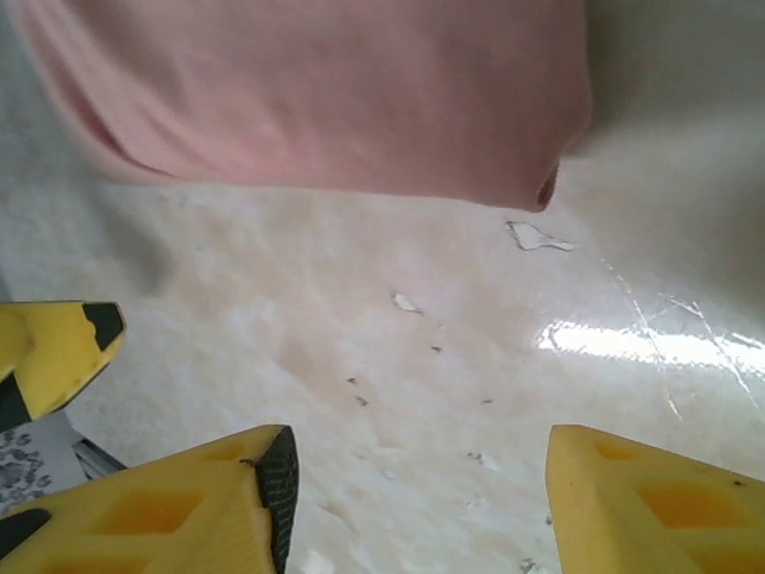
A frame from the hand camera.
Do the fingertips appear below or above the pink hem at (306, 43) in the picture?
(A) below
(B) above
(A) below

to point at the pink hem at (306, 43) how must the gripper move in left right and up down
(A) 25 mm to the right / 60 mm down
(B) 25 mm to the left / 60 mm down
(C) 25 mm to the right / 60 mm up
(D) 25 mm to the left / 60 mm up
(D) 25 mm to the left / 60 mm up

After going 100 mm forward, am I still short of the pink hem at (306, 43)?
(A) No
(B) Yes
(A) No

